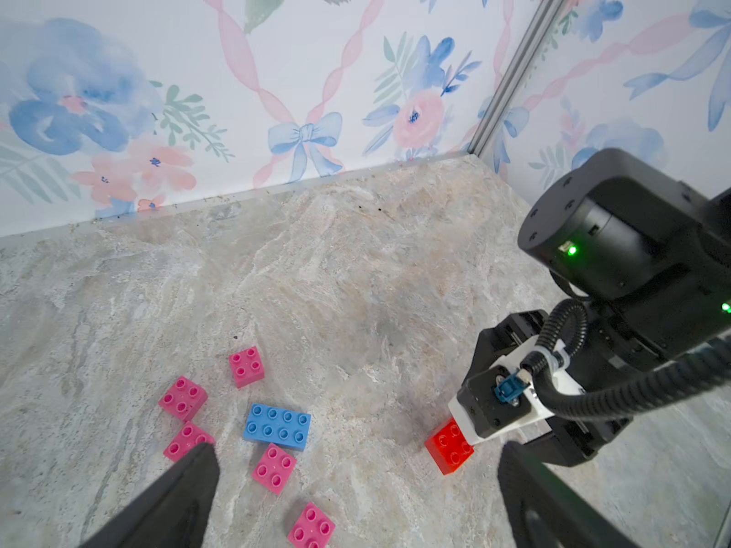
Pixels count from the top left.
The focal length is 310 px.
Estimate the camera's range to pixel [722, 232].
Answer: 17 centimetres
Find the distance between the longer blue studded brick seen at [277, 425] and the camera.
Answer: 31 centimetres
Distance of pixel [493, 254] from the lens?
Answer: 60 centimetres
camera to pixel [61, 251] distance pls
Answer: 39 centimetres
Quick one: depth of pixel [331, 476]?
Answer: 32 centimetres
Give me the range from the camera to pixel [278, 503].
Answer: 29 centimetres
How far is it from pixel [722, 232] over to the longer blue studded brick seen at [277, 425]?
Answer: 36 centimetres
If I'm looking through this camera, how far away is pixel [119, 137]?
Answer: 40 centimetres
